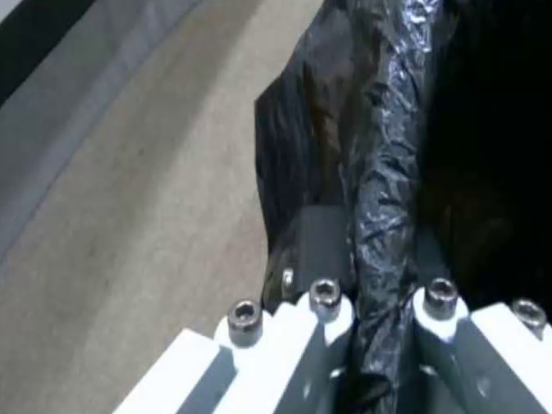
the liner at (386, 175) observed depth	10.7 centimetres
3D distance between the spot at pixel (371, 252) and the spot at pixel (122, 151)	55.5 centimetres
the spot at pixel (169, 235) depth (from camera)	54.0 centimetres
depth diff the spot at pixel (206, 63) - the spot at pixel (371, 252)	59.2 centimetres
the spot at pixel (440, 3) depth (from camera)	11.9 centimetres
